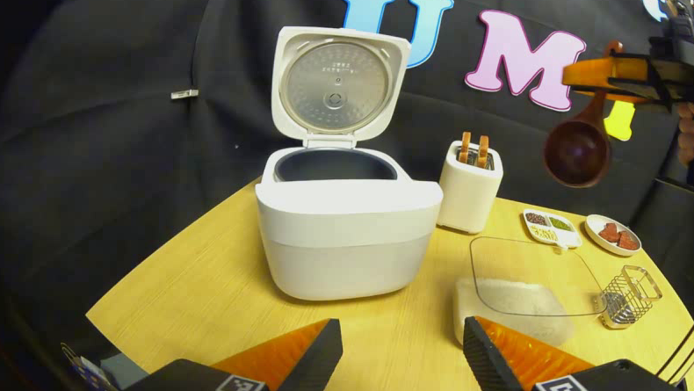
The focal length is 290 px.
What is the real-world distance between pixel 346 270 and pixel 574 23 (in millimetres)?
953

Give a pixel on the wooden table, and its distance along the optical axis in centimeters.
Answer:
(213,288), 37.2 centimeters

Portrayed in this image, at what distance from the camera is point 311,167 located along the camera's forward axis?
0.499 meters

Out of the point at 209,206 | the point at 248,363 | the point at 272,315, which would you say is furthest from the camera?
the point at 209,206

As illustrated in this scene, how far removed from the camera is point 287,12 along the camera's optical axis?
67.5 centimetres

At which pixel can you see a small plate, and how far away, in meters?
[614,235], 0.508 meters

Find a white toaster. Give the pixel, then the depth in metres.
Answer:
[470, 185], 0.497 metres

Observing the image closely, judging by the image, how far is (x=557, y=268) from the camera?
1.405 ft

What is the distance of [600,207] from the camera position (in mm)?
650

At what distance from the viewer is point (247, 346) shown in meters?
0.289

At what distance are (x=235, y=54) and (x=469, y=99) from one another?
0.743 metres

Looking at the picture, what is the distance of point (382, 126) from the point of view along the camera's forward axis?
530 mm

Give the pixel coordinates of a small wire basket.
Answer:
[631,295]

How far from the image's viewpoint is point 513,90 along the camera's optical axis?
635 mm

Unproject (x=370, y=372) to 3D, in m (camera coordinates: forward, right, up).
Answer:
(0.267, 0.016, -0.235)

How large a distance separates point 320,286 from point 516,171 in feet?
2.306

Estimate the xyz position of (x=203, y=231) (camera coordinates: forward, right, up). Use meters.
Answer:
(0.499, -0.286, -0.077)

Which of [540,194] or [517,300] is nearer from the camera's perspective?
[517,300]

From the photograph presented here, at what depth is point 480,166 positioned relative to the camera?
20.25 inches

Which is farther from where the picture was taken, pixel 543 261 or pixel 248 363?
pixel 543 261

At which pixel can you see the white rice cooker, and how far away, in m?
[345,235], 0.296 m

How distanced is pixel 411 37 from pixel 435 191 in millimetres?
603

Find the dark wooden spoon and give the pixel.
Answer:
(577, 151)
